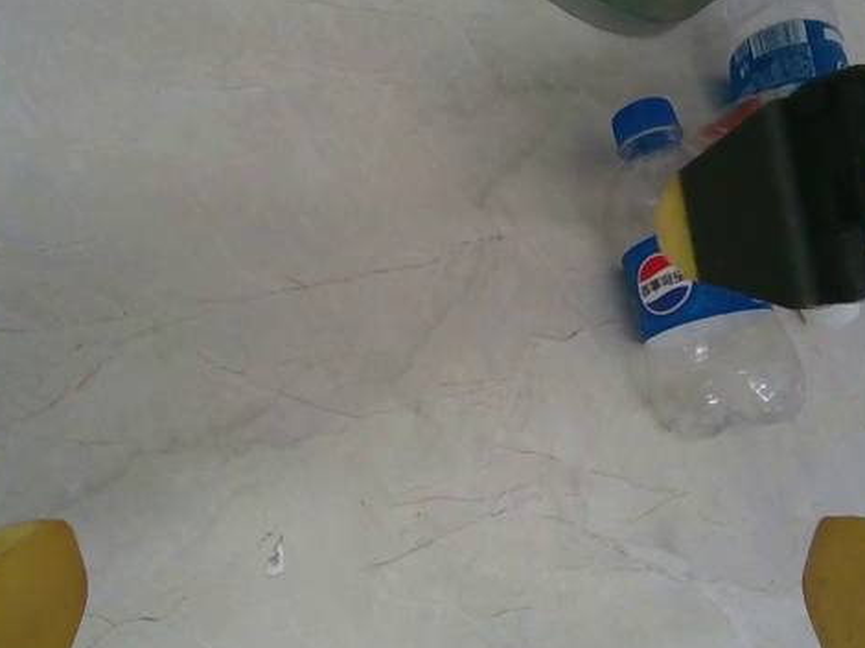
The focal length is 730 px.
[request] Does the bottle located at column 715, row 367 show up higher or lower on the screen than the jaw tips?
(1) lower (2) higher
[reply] 2
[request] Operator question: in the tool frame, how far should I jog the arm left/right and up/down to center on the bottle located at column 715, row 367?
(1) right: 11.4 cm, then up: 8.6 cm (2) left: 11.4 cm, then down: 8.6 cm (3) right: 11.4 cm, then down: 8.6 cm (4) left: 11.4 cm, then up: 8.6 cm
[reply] 3
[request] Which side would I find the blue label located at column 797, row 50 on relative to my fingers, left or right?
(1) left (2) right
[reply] 2
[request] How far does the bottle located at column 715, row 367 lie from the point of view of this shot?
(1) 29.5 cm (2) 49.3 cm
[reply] 1
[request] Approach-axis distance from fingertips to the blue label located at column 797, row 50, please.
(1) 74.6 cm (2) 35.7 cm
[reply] 2
